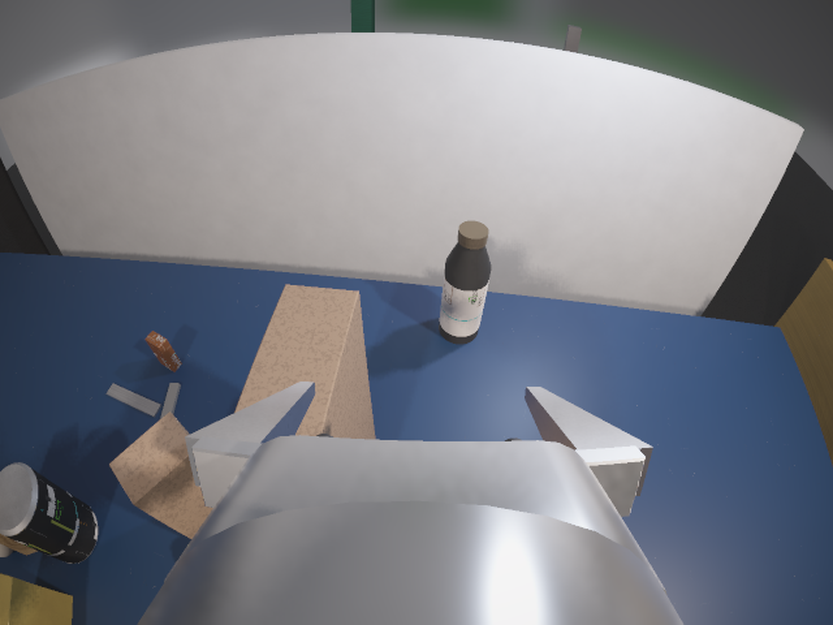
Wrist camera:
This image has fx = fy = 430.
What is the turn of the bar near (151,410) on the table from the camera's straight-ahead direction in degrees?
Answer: 78 deg
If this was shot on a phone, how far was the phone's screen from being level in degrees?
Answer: 42 deg
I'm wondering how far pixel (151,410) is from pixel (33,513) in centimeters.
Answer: 20.1 centimeters
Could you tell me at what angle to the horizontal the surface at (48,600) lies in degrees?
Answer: 90 deg
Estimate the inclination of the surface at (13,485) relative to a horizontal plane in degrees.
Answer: 0 deg
